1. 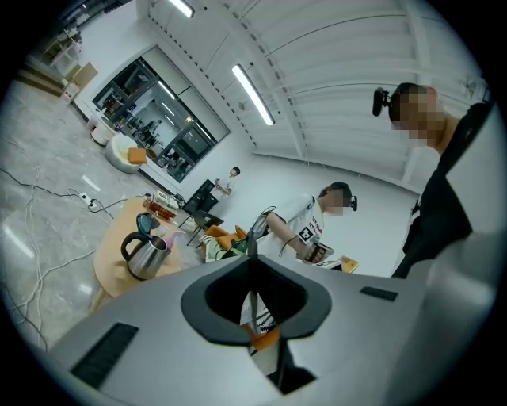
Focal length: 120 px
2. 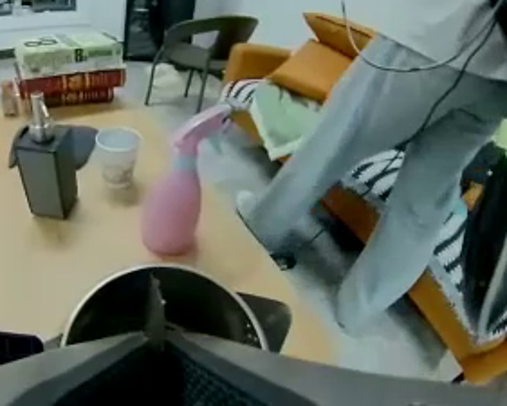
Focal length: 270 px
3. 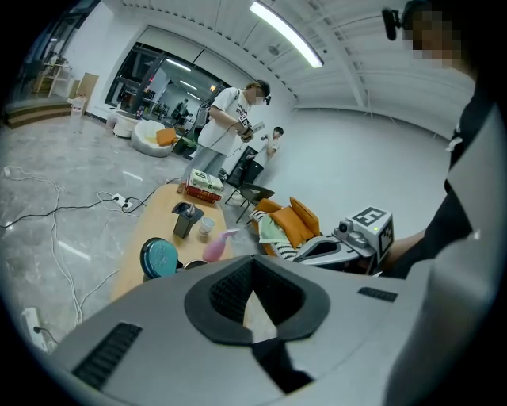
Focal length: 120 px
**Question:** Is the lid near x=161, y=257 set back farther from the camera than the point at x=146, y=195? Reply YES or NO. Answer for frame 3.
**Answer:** NO

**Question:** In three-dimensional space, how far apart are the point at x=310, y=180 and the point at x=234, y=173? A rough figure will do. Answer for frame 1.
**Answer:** The point at x=234, y=173 lies at a distance from the point at x=310, y=180 of about 1.7 metres.

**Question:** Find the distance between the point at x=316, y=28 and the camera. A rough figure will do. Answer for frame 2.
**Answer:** The depth of the point at x=316, y=28 is 1.2 metres.

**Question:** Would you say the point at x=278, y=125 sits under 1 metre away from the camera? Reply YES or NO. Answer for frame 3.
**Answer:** NO

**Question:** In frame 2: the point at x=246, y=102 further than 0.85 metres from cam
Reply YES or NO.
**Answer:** YES

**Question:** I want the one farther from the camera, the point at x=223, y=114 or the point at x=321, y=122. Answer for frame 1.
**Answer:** When the point at x=223, y=114 and the point at x=321, y=122 are compared by camera distance, the farther is the point at x=223, y=114.

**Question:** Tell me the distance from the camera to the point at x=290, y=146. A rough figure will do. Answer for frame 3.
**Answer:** The scene depth at the point at x=290, y=146 is 2.5 metres.

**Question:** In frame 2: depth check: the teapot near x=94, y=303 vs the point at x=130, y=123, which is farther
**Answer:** Depth comparison of the teapot near x=94, y=303 and the point at x=130, y=123: the farther is the point at x=130, y=123.

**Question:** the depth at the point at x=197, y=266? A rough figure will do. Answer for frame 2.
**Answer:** The point at x=197, y=266 lies at roughly 0.4 metres from the camera.

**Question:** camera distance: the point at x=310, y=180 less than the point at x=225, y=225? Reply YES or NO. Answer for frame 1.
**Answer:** YES

